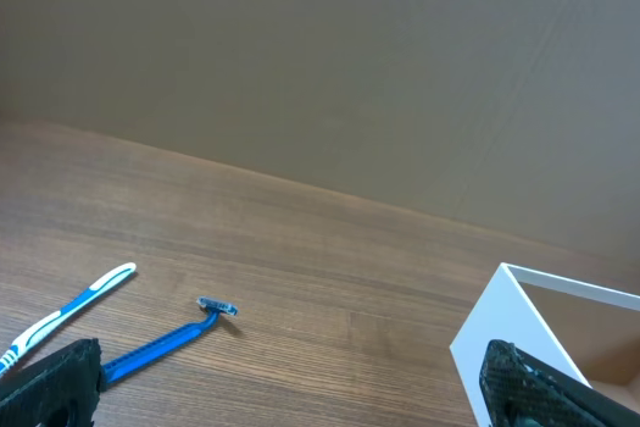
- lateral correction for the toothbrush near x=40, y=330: Left
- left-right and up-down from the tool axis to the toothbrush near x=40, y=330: Left by 179mm, down by 119mm
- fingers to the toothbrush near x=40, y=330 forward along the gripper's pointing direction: 144mm
